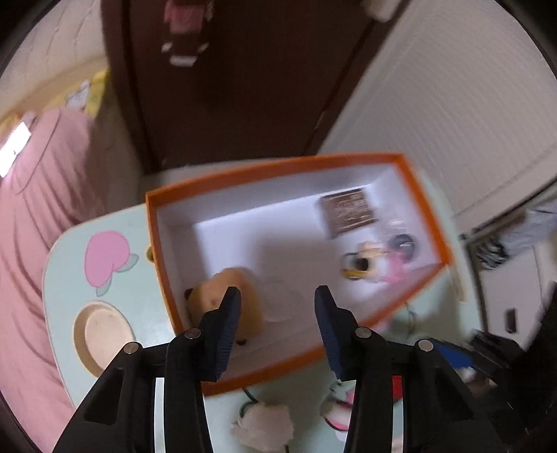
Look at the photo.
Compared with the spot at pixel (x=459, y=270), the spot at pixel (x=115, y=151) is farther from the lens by 0.206 meters.
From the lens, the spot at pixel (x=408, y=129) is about 0.524 meters away.
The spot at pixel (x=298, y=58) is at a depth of 0.470 meters.
